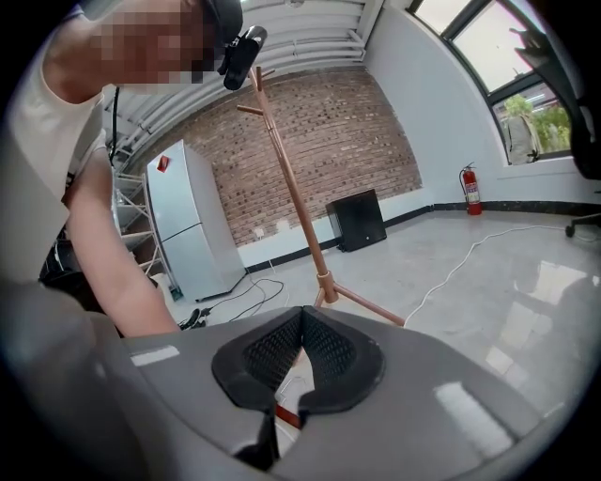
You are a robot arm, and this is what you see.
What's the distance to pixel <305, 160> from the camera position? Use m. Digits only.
1.52

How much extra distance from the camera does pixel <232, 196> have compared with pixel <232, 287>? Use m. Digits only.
0.37

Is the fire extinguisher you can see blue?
No, the fire extinguisher is red.

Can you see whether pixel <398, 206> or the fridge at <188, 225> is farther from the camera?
pixel <398, 206>

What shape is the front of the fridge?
The front of the fridge is a tall rectangle.

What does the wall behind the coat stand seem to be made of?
It seems to be made of brick.

